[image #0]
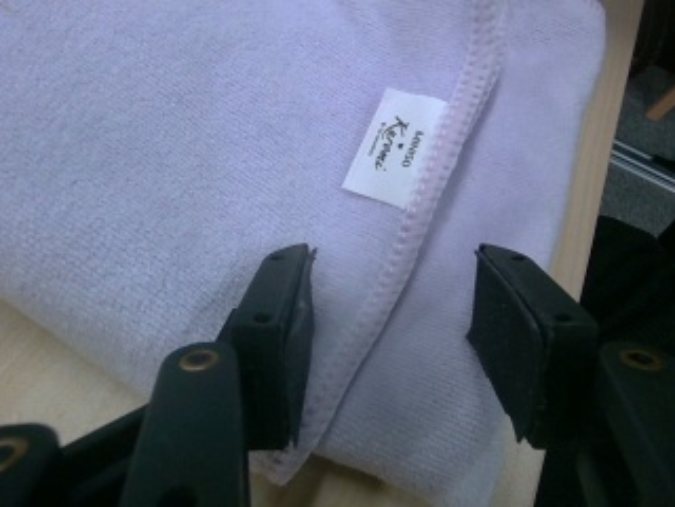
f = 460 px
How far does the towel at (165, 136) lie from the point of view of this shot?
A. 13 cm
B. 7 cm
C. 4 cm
A
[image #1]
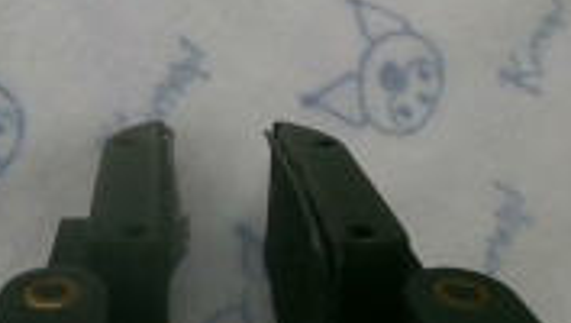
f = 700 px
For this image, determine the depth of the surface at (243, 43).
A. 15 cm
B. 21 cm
A
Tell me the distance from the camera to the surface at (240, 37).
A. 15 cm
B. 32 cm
A
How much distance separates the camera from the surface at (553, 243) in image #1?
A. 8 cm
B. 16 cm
B
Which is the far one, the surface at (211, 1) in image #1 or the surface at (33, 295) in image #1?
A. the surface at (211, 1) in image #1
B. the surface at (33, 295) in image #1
A
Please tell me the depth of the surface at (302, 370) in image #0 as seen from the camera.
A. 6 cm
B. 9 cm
B
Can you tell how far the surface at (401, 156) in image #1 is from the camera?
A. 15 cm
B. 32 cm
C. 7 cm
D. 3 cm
A
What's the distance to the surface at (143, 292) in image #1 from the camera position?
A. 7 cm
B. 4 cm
A
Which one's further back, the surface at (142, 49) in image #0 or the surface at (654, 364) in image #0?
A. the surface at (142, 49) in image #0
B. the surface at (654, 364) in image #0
A
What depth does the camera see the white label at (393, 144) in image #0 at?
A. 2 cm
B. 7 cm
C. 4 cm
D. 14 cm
D
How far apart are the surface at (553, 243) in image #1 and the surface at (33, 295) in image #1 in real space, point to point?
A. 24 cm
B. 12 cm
B
